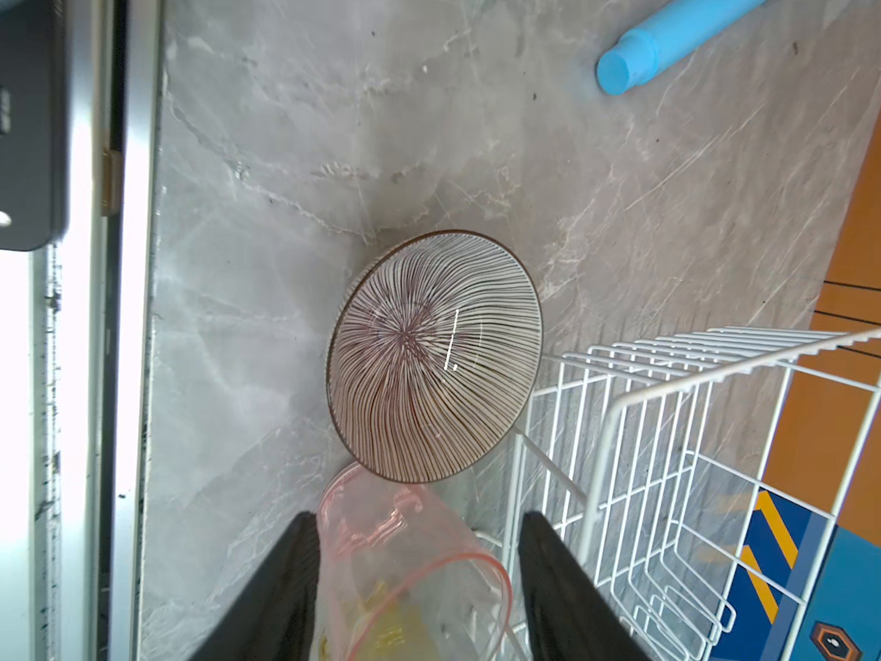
Question: What forward advance puts the fingertips level with the striped bowl seen at (435,356)? No need to be exact.
Answer: About 14 cm.

